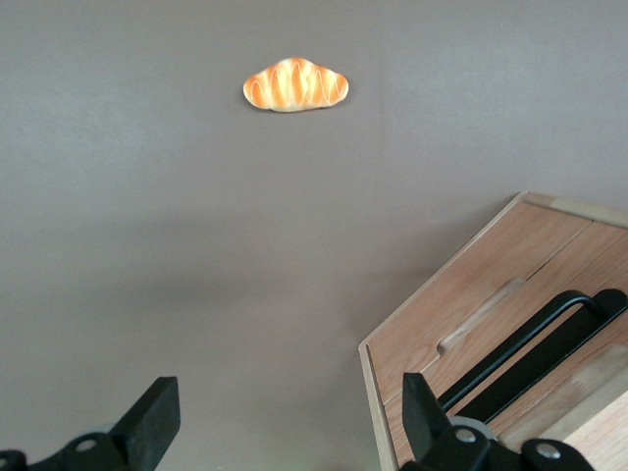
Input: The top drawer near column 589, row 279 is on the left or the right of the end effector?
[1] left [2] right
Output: 2
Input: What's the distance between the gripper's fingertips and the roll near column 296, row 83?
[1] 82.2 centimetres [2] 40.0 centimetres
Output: 2
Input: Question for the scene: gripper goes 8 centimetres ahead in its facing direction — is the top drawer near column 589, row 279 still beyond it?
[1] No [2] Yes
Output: 2
